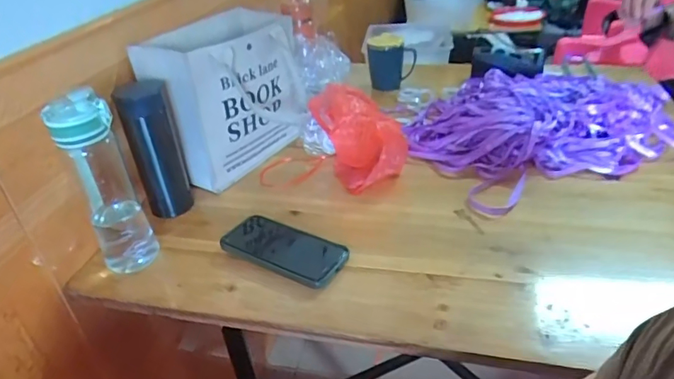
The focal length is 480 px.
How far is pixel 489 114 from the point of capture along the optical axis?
0.797 meters

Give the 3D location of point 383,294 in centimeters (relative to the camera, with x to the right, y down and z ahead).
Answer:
(5.4, 12.3, 56.3)

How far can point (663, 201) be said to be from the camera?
0.680m

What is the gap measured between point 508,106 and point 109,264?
0.648m

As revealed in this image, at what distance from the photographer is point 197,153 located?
75.2 centimetres

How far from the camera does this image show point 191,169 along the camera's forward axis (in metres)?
0.763

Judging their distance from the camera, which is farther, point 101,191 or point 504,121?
point 504,121

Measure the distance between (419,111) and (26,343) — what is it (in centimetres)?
75.3

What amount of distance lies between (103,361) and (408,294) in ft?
1.566

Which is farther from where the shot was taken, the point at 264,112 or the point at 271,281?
the point at 264,112

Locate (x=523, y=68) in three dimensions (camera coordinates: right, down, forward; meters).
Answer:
(0.400, -0.258, 1.032)

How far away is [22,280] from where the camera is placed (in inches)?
22.36

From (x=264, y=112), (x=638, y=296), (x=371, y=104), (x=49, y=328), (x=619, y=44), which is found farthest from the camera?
(x=619, y=44)

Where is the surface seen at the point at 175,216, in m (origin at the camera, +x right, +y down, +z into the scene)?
(-0.248, 0.042, 0.739)

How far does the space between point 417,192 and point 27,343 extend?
55.4 centimetres

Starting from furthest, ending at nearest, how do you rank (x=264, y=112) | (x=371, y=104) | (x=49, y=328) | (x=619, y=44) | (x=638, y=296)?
1. (x=619, y=44)
2. (x=264, y=112)
3. (x=371, y=104)
4. (x=49, y=328)
5. (x=638, y=296)

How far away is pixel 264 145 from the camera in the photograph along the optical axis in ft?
2.805

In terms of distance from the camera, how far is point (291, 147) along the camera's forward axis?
89.6 cm

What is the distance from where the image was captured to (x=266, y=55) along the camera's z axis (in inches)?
30.33

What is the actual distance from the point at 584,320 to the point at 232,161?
0.552 metres

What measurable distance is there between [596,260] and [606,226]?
7.5 cm

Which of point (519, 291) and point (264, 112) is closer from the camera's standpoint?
point (519, 291)

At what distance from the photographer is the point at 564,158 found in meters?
0.763
